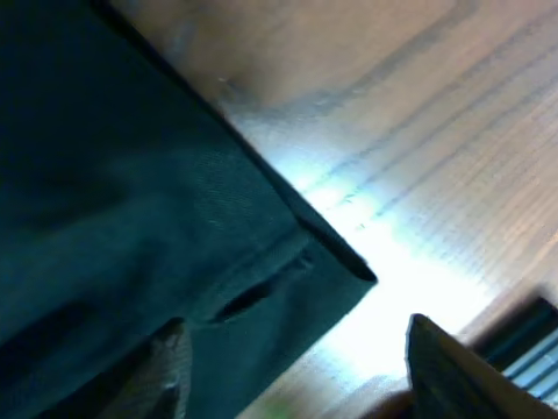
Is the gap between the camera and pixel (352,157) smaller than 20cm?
yep
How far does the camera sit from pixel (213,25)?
roughly 11.9cm
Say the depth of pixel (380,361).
roughly 20.3cm
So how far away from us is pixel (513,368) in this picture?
roughly 21.1cm
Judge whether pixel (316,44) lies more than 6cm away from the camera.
yep
